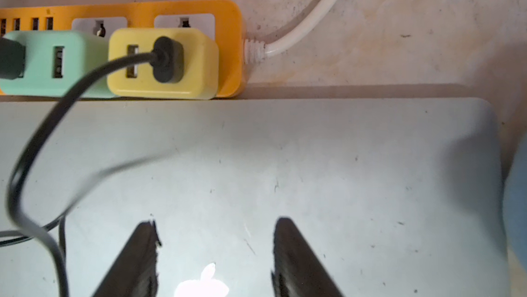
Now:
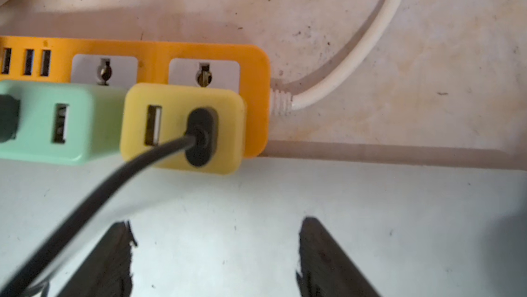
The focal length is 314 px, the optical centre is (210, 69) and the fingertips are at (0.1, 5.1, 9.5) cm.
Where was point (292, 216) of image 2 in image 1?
[268, 150]
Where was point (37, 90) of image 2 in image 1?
[38, 37]
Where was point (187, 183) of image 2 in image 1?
[176, 126]
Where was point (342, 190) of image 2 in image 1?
[313, 124]
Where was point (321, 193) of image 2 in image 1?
[294, 127]
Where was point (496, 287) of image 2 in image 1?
[452, 200]
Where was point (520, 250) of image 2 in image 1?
[473, 167]
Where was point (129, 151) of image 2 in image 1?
[114, 84]
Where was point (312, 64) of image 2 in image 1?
[286, 17]
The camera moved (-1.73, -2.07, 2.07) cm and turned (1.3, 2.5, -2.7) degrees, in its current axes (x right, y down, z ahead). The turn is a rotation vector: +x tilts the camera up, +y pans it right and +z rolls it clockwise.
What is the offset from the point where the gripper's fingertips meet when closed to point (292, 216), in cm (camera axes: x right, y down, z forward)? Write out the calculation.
In image 1: (268, 150)
Lens distortion: small
Without the rotation = (268, 150) rotated by (-1.3, -2.5, 2.7) degrees = (250, 159)
Shift in y = 159 - 216 = -57 px
Pixels from centre = 159 - 69 = 90 px
Depth = (focal length · move down - pixels from centre · move ahead) / shift = (314 · (-2.07) - 90 · 2.07) / (-57) = (-649.98 - 186.3) / (-57) = -836.28 / (-57) = 14.7 cm
Right of the camera ≈ 3.9 cm
Down from the camera ≈ 6.4 cm
Offset = (right, down, depth) - fingertips = (3.9, 6.4, 14.7) - (0.1, 5.1, 9.5) = (3.8, 1.3, 5.2) cm
Between the fingers? no
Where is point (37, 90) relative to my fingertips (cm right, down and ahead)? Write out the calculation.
In image 1: (38, 37)
Lens distortion: small
Without the rotation = (38, 37) rotated by (-1.3, -2.5, 2.7) degrees = (22, 35)
Shift in y = 35 - 90 = -55 px
Pixels from centre = 35 - 69 = -34 px
Depth = (focal length · move down - pixels from centre · move ahead) / shift = (314 · (-2.07) - (-34) · 2.07) / (-55) = (-649.98 - (-70.38)) / (-55) = -579.6 / (-55) = 10.5 cm
Right of the camera = (x - centre x) · depth / focal length = (37 - 210) · 10.5 / 314 = -5.8 cm
Down from the camera = (y - centre y) · depth / focal length = (90 - 69) · 10.5 / 314 = 0.7 cm
Offset = (right, down, depth) - fingertips = (-5.8, 0.7, 10.5) - (0.1, 5.1, 9.5) = (-5.9, -4.4, 1.0) cm
Between the fingers? no
